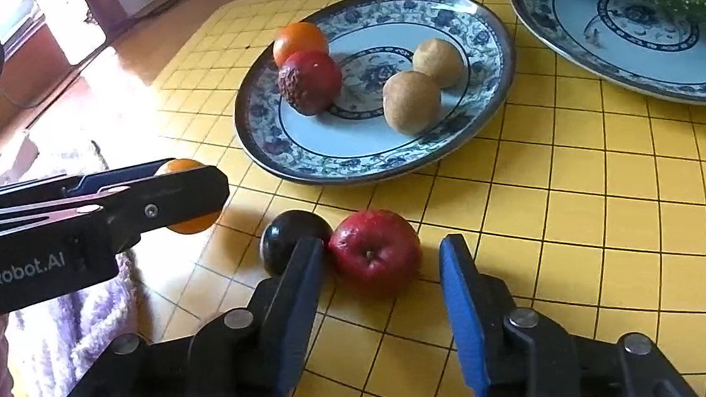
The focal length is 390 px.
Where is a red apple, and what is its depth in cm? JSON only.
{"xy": [374, 246], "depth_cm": 11.6}
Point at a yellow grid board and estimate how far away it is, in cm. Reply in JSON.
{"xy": [619, 210], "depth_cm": 12.7}
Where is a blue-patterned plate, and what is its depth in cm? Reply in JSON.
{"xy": [374, 31], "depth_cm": 23.2}
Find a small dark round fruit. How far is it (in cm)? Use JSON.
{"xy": [293, 224], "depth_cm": 13.5}
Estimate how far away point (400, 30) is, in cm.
22.5
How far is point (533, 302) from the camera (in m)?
0.116
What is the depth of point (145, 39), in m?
0.377
